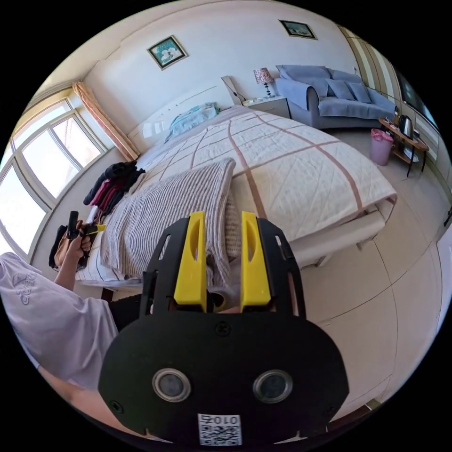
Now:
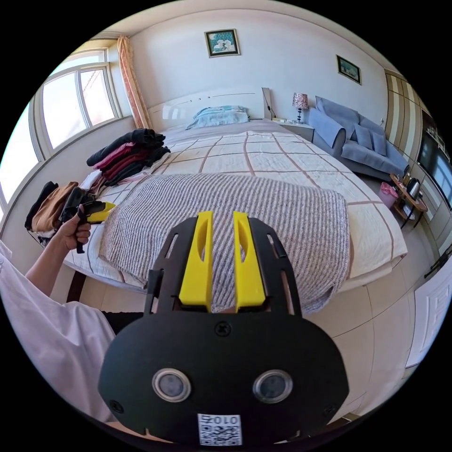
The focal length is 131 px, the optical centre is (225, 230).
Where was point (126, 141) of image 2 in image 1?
[103, 179]
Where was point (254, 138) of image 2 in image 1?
[213, 131]
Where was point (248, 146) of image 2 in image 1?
[201, 142]
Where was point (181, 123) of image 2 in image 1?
[163, 136]
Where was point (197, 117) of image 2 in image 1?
[171, 127]
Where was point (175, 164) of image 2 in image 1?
[146, 182]
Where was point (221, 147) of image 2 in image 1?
[181, 153]
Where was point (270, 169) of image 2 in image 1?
[206, 159]
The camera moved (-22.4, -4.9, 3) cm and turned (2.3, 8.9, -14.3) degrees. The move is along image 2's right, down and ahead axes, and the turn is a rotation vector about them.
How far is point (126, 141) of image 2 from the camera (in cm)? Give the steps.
Match in image 1: (103, 179)
Lens distortion: too large to triangulate
Estimated depth ≈ 36.5 cm
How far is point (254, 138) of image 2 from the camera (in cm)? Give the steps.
Match in image 1: (213, 131)
Lens distortion: too large to triangulate
Estimated depth ≈ 68.5 cm
